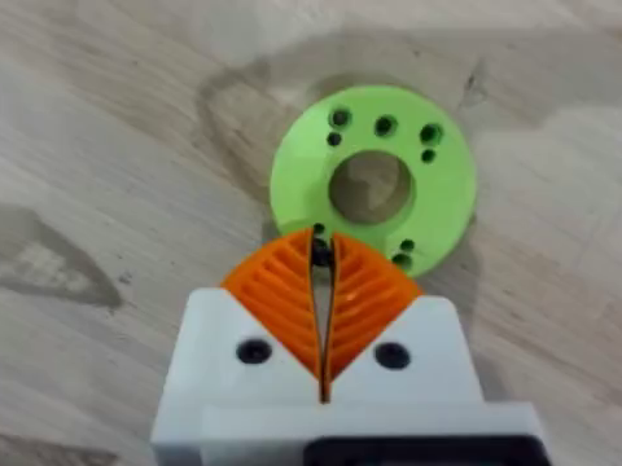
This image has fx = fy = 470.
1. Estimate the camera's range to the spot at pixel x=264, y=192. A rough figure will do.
Around 22cm.
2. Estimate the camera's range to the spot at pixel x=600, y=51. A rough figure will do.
Around 20cm.
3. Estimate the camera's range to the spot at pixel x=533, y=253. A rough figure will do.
Around 23cm.
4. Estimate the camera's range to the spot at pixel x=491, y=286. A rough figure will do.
Around 23cm.
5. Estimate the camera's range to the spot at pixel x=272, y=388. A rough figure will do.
Around 12cm.
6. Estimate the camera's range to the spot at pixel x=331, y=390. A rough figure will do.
Around 13cm.
